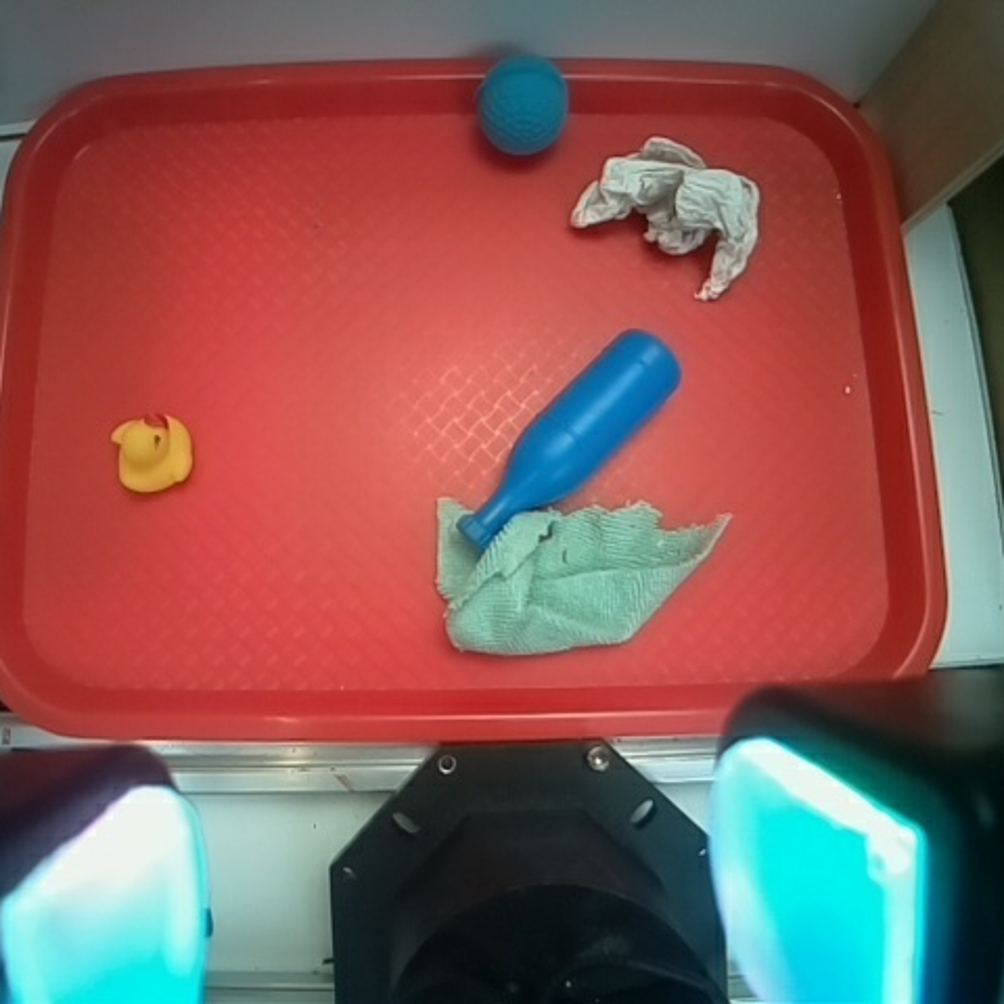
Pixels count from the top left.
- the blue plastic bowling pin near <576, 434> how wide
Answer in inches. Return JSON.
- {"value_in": 1.3}
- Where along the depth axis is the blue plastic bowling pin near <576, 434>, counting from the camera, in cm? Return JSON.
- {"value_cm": 27.7}
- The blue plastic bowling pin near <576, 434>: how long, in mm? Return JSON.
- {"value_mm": 114}
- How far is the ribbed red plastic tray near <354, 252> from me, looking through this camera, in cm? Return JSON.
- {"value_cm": 31.3}
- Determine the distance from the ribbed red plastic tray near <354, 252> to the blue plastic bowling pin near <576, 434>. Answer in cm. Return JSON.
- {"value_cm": 13.4}
